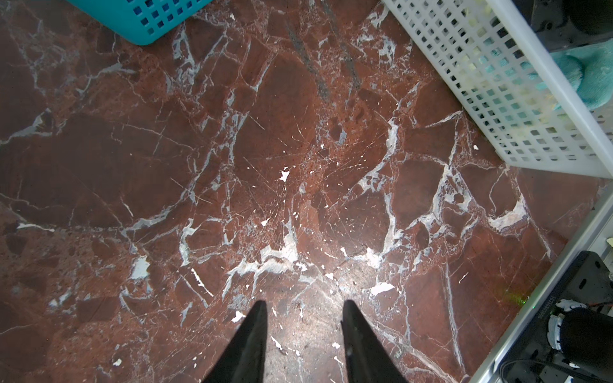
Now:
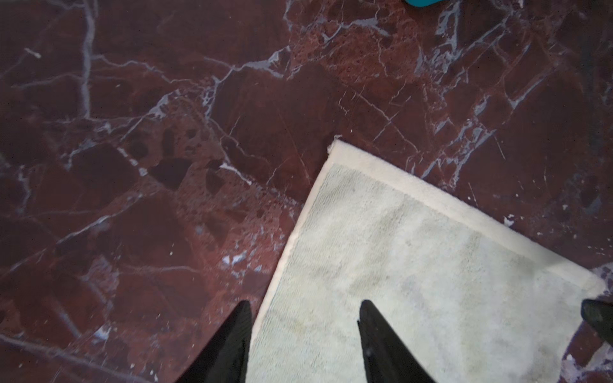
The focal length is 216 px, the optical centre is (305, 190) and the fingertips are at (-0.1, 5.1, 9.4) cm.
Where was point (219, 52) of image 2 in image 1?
out of view
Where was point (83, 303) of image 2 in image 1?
out of view
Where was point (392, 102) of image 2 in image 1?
[157, 120]
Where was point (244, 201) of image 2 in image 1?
[52, 247]
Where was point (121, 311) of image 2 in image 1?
out of view
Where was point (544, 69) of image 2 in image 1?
[268, 56]
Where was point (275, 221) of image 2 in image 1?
[89, 251]
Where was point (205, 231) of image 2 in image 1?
[22, 288]
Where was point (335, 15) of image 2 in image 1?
[82, 71]
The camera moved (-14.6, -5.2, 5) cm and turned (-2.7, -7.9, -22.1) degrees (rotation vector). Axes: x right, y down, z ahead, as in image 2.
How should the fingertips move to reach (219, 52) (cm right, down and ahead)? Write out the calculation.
Match in image 1: out of view, so can't triangulate
Estimated depth ≈ 16.3 cm
Right of the camera ≈ -6.5 cm
Down from the camera ≈ -9.8 cm
From the fingertips = (right, down, depth) − fingertips = (-6.5, -9.8, 16.3) − (-0.1, 5.1, 9.4) = (-6.4, -14.9, 6.9) cm
If I closed now, would that point be between the fingertips? no
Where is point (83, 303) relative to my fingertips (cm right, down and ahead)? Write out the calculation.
Match in image 1: out of view, so can't triangulate
Estimated depth ≈ 16.5 cm
Right of the camera ≈ -17.1 cm
Down from the camera ≈ 8.1 cm
From the fingertips = (right, down, depth) − fingertips = (-17.1, 8.1, 16.5) − (-0.1, 5.1, 9.4) = (-17.0, 3.0, 7.1) cm
If I closed now, would that point be between the fingertips? no
